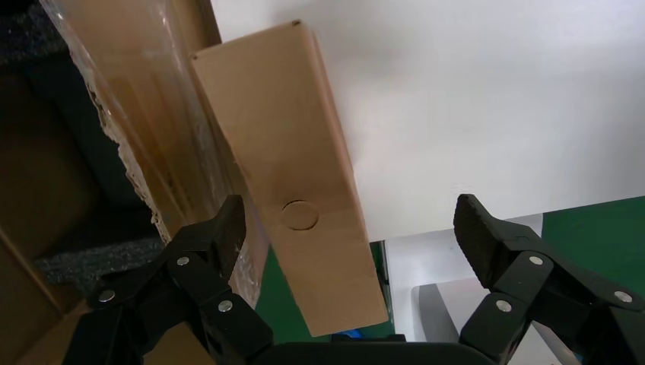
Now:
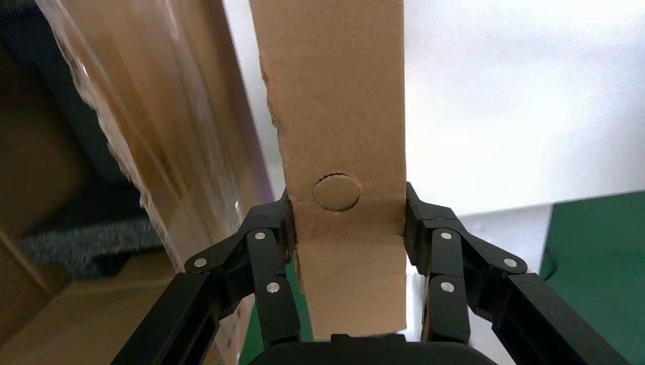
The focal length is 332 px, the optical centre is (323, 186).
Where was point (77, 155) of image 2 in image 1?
[88, 178]
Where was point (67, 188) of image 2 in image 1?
[79, 209]
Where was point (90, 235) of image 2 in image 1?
[101, 254]
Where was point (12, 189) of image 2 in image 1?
[28, 213]
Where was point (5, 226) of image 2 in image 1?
[22, 248]
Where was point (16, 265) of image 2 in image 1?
[31, 284]
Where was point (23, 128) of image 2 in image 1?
[39, 154]
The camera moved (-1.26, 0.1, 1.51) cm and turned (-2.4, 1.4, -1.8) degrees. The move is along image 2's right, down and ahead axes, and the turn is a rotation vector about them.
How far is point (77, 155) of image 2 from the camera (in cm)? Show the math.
Same point in image 1: (88, 178)
Lens distortion: small
Without the rotation = (88, 178) rotated by (2.4, -1.4, 1.8) degrees = (76, 156)
Parallax in x = 76 - 77 = -1 px, too small to triangulate
Depth by eye: about 46.9 cm
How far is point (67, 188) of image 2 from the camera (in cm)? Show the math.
Same point in image 1: (79, 209)
Lens distortion: small
Without the rotation = (79, 209) rotated by (2.4, -1.4, 1.8) degrees = (66, 187)
Parallax in x = 66 - 67 = -1 px, too small to triangulate
Depth by eye: about 46.4 cm
